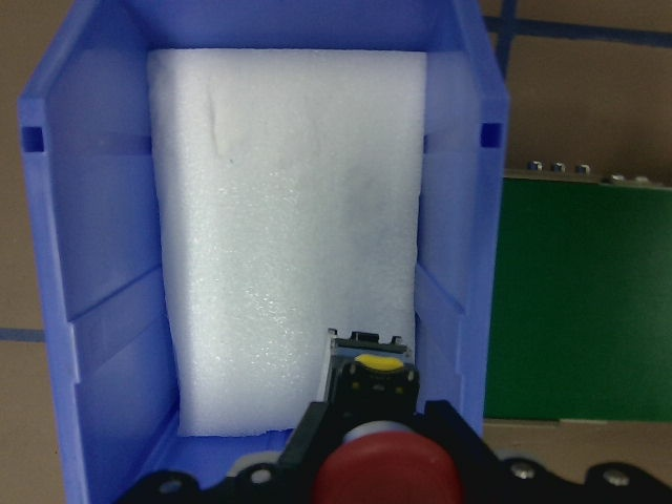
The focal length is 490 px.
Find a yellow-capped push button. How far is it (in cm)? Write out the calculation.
Position in the image: (376, 362)
Endpoints: (356, 360), (403, 366)
Span in pixels = √((403 − 356)² + (366 − 360)²) = 47 px
Physical span ≈ 1.5 cm
Depth = focal length × physical span / span in pixels = 490 × 1.5 / 47 = 15.6 cm
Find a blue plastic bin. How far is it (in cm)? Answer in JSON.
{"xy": [82, 105], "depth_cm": 22.7}
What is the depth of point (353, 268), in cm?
31.8
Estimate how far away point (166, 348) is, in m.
0.327
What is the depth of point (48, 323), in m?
0.216
